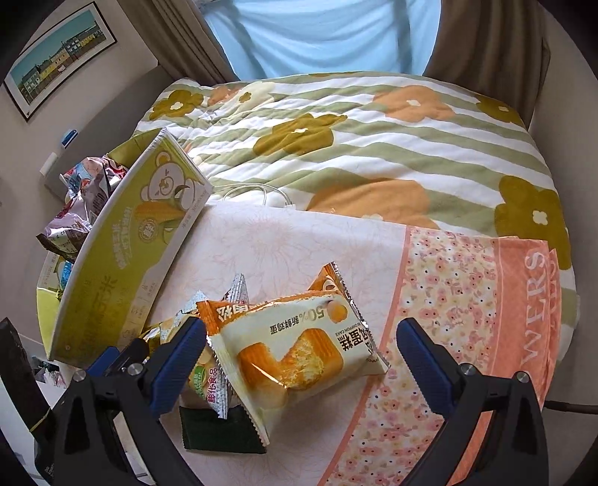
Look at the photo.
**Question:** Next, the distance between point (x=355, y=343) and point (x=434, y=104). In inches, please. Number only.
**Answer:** 33.0

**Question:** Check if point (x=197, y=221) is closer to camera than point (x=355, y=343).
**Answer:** No

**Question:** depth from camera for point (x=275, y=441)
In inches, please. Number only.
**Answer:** 6.3

